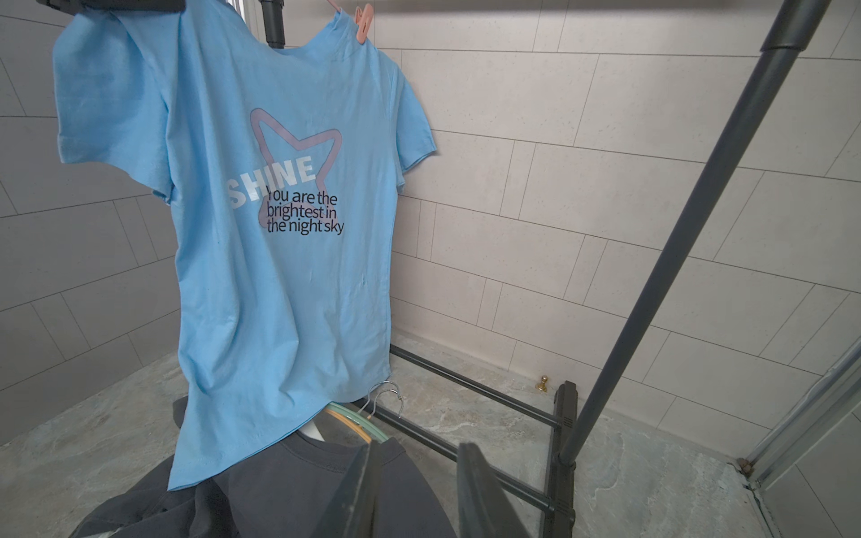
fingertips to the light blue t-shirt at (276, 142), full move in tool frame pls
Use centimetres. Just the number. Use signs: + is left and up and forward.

[19.0, 6.7, 37.2]

